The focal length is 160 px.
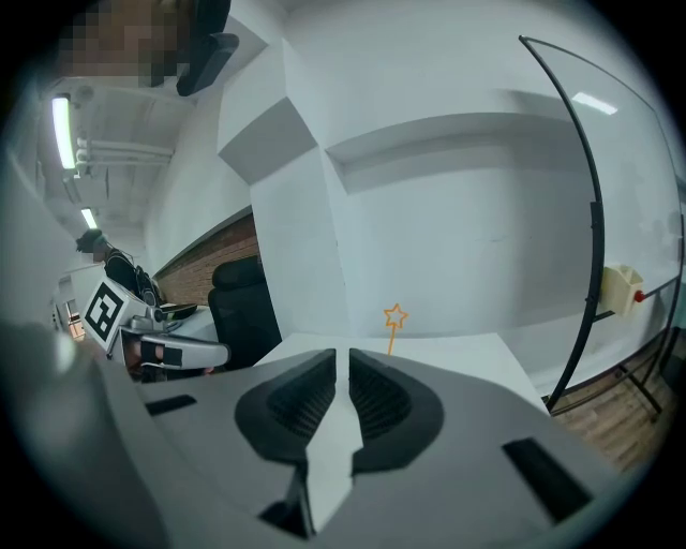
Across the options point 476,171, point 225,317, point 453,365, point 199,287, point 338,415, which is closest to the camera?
point 338,415

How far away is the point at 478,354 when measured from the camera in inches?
13.24

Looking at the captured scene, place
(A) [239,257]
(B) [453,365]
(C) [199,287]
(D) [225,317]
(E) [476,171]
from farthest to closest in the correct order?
(C) [199,287] > (A) [239,257] > (D) [225,317] > (E) [476,171] > (B) [453,365]

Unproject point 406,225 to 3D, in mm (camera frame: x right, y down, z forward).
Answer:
(250, -184, 582)

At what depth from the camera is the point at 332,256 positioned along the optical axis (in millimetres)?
548

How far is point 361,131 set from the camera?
431 mm

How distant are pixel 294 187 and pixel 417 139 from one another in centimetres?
50.2

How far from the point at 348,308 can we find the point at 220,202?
3.315ft

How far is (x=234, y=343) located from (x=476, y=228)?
1.289 metres

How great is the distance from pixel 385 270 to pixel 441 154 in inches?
19.94

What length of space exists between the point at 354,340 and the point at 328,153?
2.296 feet

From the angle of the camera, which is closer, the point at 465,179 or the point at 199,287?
the point at 465,179

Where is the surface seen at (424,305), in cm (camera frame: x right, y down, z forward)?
(34.4, 12.9, 61.7)

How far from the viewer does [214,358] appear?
15.7 centimetres

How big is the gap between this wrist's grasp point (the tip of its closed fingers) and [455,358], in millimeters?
441

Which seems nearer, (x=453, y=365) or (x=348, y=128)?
(x=453, y=365)

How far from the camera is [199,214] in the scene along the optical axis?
97.0cm

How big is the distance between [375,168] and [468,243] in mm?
461

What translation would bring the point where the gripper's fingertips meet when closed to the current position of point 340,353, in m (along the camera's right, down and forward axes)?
(0.003, 0.212, 0.401)

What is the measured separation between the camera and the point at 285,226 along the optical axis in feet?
1.974

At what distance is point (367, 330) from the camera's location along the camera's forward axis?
0.748m

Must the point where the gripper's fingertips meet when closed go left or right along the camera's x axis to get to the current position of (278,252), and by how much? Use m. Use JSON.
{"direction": "left", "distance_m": 0.256}

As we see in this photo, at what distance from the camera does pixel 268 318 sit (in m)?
0.812

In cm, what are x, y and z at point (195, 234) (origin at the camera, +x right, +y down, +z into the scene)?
(-120.4, -32.6, 105.3)

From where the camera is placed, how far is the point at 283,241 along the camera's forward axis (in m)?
0.621

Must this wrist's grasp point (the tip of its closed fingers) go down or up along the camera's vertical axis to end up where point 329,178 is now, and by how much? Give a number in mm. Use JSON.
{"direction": "up", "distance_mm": 389}

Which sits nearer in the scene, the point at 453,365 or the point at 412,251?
the point at 453,365
